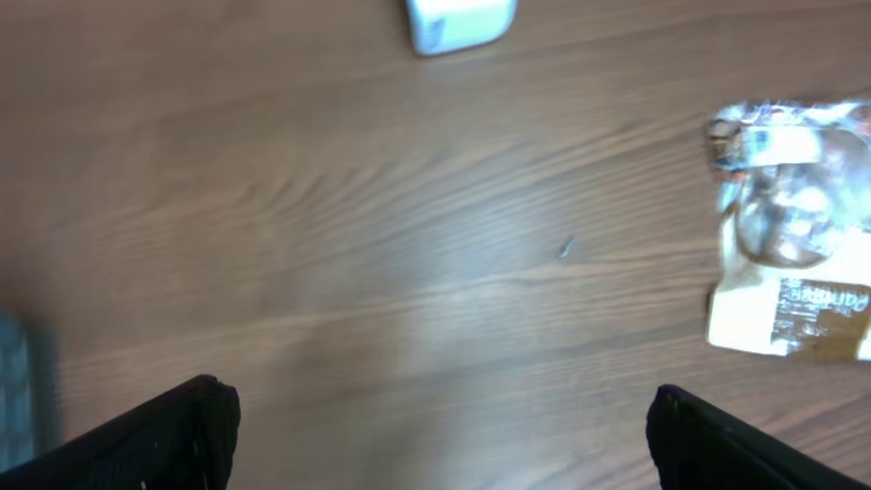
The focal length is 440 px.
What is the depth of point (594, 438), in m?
0.37
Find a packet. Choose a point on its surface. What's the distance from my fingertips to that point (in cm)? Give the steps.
Where the fingertips would meet: at (432, 402), depth ≈ 9.5 cm
Packet: at (791, 300), depth ≈ 36.0 cm
Ahead = object depth - fingertip depth = 36.0 - 9.5 = 26.5 cm
Right of the fingertips ≈ 29.3 cm
Down from the fingertips ≈ 1.1 cm
Straight-line distance = sqrt(ahead^2 + right^2 + down^2) = sqrt(26.5^2 + 29.3^2 + 1.1^2) = 39.5 cm
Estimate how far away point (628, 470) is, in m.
0.37
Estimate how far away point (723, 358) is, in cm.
38.9
